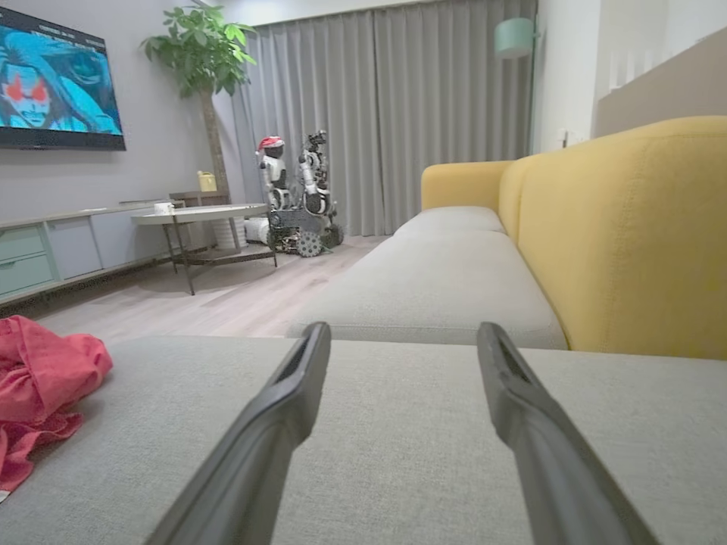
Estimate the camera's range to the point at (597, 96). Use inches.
62.7 in
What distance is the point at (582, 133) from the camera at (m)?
1.751 m
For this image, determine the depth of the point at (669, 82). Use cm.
97.9 cm
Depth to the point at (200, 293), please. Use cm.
228.6 cm
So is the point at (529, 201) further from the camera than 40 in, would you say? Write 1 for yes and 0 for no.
1
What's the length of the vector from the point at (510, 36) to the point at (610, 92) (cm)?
172.5 cm
